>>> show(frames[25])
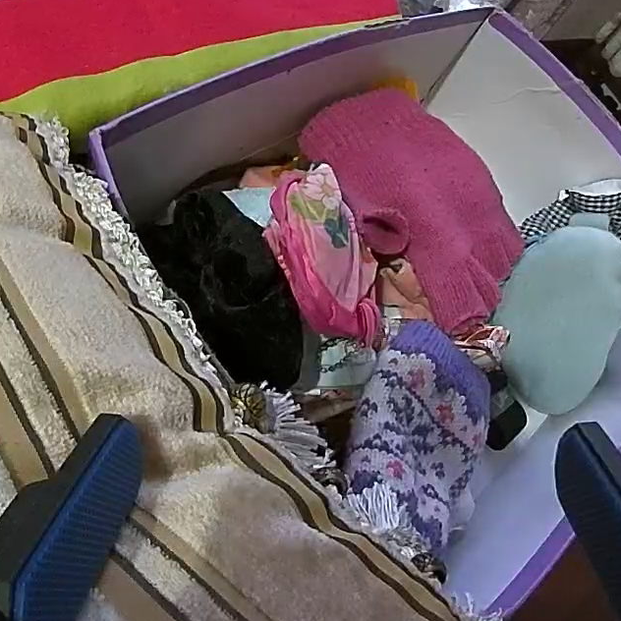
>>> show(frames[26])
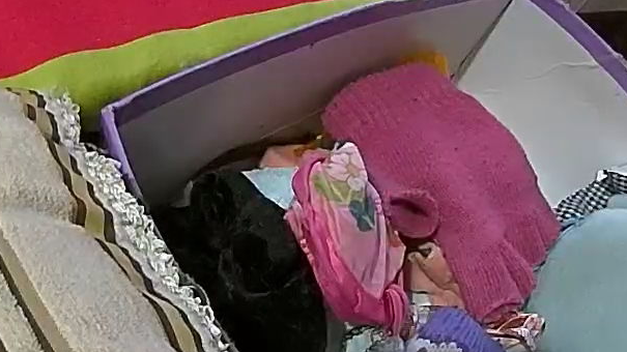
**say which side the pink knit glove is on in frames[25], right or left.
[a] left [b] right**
b

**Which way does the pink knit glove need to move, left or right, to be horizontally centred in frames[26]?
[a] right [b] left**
b

